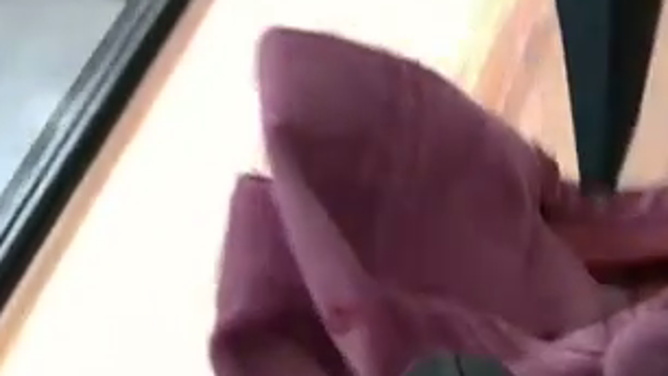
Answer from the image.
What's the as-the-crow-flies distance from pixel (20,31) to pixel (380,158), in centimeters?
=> 249.6 cm
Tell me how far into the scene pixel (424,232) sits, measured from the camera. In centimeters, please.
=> 18.1 cm
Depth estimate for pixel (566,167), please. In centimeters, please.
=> 35.1 cm
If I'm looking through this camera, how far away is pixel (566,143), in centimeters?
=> 35.9 cm
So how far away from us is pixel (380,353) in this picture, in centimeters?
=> 14.4 cm
